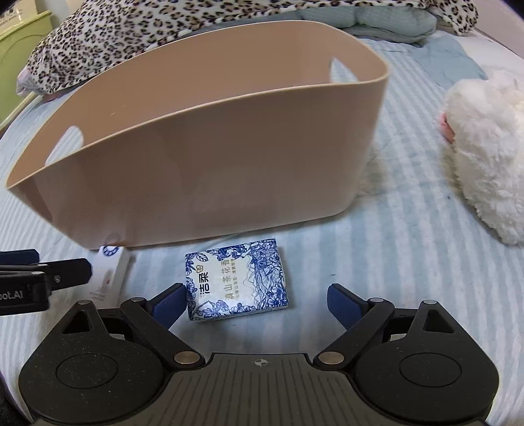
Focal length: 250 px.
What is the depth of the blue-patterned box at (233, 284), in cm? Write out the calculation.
Actual span ≈ 3.9 cm
Endpoints: (227, 246), (239, 314)
Apparent span = √((239 − 227)² + (314 − 246)²) = 69 px
Depth = focal length × actual span ÷ apparent span = 250 × 3.9 ÷ 69 = 14.1 cm
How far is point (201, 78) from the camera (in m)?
0.242
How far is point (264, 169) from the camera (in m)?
0.126
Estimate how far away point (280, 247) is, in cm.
18.1
